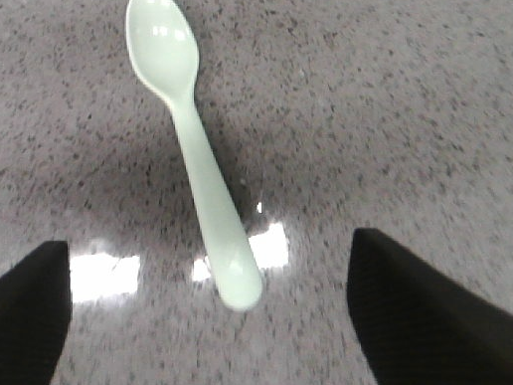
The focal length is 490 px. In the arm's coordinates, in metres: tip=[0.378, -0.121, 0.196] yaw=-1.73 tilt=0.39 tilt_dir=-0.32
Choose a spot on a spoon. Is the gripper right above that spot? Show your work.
Spoon: pixel (160, 39)
Going straight down, the gripper lands at: (187, 206)
Gap right in the picture ≈ -0.014 m
Gap up in the picture ≈ 0.080 m
Picture right, in the arm's axes = (cos(yaw), sin(yaw)) = (cos(-1.73), sin(-1.73)) = (-0.159, -0.987)
Picture up, in the arm's axes = (-sin(yaw), cos(yaw)) = (0.987, -0.159)
Move = gap right · picture right + gap up · picture up = -0.014 · (-0.159, -0.987) + 0.080 · (0.987, -0.159) = (0.081, 0.001) m
Goal = tip + move = (0.378, -0.121) + (0.081, 0.001) = (0.459, -0.120) m
Length of the move = √(0.081² + 0.001²) = 0.081 m
Lined up (within 0.02 m)? 0.081 ≥ 0.02, so no
